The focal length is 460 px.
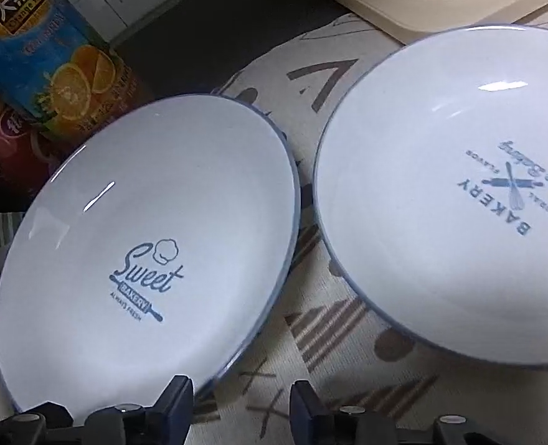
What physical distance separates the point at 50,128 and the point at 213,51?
0.130 m

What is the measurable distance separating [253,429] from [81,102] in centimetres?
22.1

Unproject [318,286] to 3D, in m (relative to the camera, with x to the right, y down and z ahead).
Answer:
(0.020, 0.029, 0.208)

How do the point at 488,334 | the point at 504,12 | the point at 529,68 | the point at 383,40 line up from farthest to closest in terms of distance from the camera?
the point at 383,40
the point at 504,12
the point at 529,68
the point at 488,334

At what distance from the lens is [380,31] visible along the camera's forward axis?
0.275 m

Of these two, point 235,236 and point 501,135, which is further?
point 235,236

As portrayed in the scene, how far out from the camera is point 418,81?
21.7cm

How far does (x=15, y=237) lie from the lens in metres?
0.267

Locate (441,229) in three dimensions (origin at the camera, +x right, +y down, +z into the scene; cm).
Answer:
(7.3, 0.2, 19.5)

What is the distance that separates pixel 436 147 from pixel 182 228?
0.464 ft

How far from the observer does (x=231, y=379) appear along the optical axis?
0.654ft

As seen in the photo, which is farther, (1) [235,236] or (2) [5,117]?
(2) [5,117]

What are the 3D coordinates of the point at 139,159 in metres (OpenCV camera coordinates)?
(-0.081, -0.040, 0.273)

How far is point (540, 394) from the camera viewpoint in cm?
14.4

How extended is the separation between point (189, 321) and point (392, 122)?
0.456 feet

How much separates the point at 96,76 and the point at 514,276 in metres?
0.263

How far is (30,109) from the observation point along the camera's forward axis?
264mm

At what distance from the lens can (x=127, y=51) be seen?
33.4 centimetres

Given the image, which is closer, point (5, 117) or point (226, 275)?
point (226, 275)

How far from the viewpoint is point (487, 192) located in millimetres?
193

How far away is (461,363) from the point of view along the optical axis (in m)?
0.163

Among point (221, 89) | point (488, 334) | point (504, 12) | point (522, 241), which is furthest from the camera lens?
point (221, 89)

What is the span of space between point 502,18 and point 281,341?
0.707 feet
